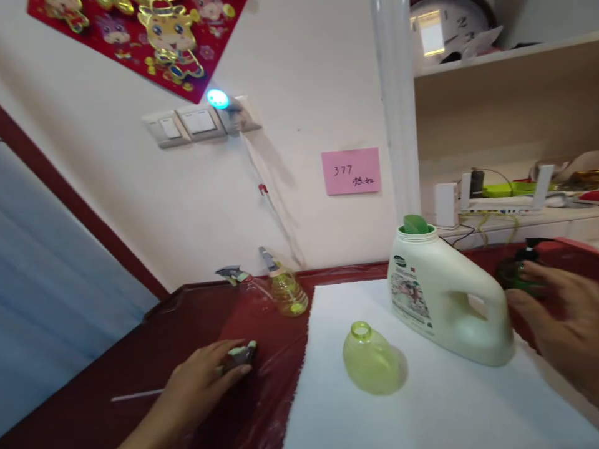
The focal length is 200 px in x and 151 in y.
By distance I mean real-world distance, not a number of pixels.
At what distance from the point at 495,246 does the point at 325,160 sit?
60.5 cm

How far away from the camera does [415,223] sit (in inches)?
10.90

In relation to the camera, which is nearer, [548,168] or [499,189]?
[548,168]

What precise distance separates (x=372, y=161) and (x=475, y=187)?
0.58 metres

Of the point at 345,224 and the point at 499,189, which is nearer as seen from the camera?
the point at 345,224

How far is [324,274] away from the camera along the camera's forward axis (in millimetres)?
604

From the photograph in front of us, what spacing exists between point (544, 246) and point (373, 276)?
481 mm

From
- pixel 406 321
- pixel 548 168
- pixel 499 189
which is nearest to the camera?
pixel 406 321

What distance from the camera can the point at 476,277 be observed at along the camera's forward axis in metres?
0.22

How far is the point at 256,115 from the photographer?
457 millimetres

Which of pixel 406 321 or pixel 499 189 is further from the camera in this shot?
pixel 499 189

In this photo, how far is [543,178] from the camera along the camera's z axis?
454mm

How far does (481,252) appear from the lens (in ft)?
1.71

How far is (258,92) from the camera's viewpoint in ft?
1.44

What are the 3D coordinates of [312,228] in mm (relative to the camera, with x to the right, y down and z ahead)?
(41, 14, 577)

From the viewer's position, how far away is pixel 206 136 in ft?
1.64

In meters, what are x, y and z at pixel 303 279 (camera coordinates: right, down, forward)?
(0.018, 0.225, 0.612)

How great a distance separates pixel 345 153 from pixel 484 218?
0.52m

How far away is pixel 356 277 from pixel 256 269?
1.059 feet

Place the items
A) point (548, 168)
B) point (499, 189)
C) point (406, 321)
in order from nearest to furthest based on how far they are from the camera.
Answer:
point (406, 321)
point (548, 168)
point (499, 189)

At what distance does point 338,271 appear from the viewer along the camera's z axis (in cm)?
59.6

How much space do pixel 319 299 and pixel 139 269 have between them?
0.63 m

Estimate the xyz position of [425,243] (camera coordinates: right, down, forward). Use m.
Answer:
(0.185, 0.038, 0.263)
